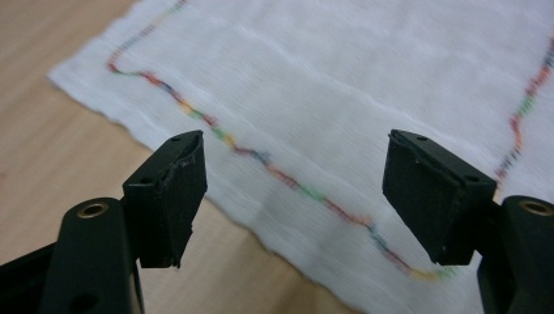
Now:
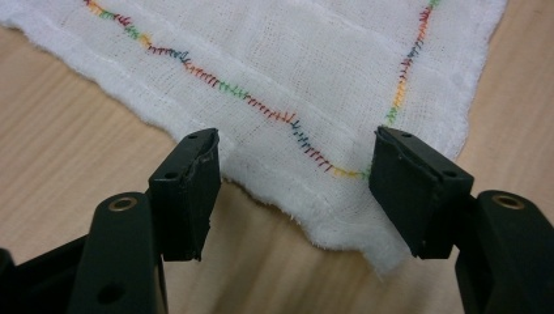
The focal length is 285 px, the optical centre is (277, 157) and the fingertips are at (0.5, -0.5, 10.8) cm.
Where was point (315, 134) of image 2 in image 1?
[391, 236]
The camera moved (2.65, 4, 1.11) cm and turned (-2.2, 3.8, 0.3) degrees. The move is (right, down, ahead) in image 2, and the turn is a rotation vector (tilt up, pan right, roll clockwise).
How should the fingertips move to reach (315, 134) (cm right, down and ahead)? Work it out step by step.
Match in image 1: (391, 236)
Lens distortion: small
Corrected for the turn = (391, 236) rotated by (2.2, -3.8, -0.3) degrees = (369, 222)
Shift in y = 222 - 134 = 88 px
Pixels from centre = 222 - 157 = 65 px
Depth = (focal length * move down - pixels from centre * move ahead) / shift = (285 * 4 - 65 * 1.11) / 88 = (1140 - 72.15) / 88 = 1067.85 / 88 = 12.1 cm
Right of the camera = (x - centre x) * depth / focal length = (315 - 277) * 12.1 / 285 = 1.6 cm
Down from the camera = (y - centre y) * depth / focal length = (134 - 157) * 12.1 / 285 = -1.0 cm
From the fingertips = (right, down, depth) - fingertips = (1.6, -1.0, 12.1) - (0.5, -0.5, 10.8) = (1.1, -0.5, 1.3) cm
Between the fingers? no
